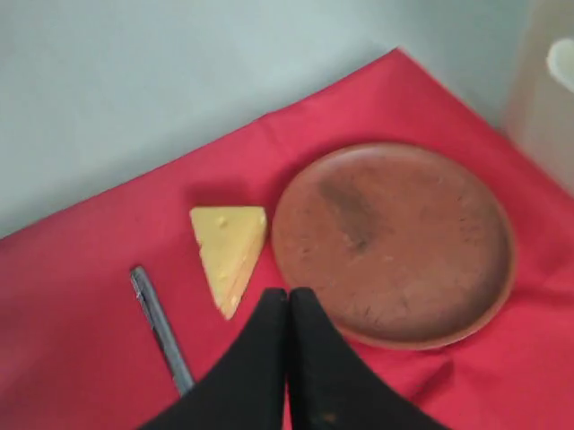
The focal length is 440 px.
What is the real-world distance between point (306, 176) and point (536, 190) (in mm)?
152

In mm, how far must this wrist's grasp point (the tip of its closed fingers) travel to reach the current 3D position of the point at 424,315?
165

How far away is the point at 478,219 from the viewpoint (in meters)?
0.287

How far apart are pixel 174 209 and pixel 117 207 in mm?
42

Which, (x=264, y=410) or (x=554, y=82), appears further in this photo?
(x=554, y=82)

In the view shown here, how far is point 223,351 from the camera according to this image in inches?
10.59

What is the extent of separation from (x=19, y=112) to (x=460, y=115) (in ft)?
1.286

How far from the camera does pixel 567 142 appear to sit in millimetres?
263

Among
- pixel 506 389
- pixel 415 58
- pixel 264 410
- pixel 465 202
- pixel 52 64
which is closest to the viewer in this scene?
pixel 264 410

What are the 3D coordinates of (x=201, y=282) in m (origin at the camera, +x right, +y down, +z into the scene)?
(-0.056, 0.057, 0.294)

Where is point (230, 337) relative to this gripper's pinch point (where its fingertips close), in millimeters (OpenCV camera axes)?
(-33, 54, 153)

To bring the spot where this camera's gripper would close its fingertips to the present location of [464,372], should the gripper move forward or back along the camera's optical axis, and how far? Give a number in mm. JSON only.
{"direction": "forward", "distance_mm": 125}

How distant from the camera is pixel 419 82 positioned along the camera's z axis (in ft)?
1.170

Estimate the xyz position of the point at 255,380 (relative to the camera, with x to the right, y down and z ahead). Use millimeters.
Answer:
(-5, 31, 74)

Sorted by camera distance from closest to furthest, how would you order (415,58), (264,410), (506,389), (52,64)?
(264,410), (506,389), (415,58), (52,64)

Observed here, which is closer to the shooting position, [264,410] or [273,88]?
[264,410]

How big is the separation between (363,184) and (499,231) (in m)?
0.091

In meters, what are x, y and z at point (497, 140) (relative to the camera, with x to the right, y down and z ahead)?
(0.152, -0.041, 0.318)

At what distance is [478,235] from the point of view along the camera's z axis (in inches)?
11.08

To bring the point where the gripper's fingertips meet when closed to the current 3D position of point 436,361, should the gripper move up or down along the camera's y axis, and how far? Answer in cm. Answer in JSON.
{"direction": "down", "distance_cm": 6.0}

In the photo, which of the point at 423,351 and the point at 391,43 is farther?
the point at 391,43

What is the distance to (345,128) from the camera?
0.343 metres

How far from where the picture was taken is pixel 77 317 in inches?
11.46

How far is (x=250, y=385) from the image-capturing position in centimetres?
7.3

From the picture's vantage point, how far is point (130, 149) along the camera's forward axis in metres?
0.380

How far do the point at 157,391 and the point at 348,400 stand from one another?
0.226 meters

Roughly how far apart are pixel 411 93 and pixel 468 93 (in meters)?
0.048
